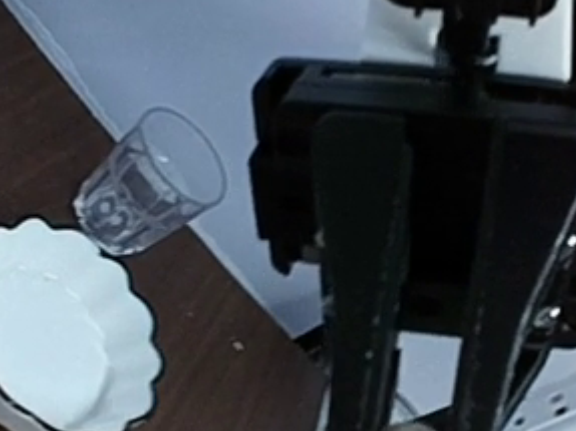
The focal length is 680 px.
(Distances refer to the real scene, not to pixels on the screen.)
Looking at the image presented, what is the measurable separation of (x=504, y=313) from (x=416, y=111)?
0.05m

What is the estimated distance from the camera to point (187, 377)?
489 millimetres

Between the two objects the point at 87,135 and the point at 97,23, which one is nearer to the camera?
the point at 87,135

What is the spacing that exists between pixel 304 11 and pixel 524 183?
0.46 metres

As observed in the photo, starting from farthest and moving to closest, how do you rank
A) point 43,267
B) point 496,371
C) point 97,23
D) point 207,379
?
point 97,23, point 207,379, point 43,267, point 496,371

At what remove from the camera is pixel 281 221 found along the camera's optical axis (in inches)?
7.28

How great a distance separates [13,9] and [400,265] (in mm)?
536

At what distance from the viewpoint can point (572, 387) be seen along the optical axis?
1.404 feet

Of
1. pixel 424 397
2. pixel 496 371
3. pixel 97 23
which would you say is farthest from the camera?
pixel 424 397

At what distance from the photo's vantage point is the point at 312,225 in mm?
181

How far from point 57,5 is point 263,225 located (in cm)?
50.2

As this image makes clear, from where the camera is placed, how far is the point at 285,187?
179mm

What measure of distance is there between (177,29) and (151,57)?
3.7 cm

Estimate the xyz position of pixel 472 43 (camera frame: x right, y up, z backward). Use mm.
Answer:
(48, 46, -170)

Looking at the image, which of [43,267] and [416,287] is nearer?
[416,287]

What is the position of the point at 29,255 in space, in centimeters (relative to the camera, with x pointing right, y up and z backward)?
(-15.9, -2.4, -39.6)

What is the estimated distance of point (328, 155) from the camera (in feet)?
0.46

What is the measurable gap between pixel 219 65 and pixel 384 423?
506 mm

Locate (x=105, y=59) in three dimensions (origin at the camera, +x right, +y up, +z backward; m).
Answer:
(-0.172, 0.145, -0.607)

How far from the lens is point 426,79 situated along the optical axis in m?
0.17

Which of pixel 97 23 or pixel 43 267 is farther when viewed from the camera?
pixel 97 23

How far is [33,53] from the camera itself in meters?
0.54

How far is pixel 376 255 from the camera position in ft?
0.41
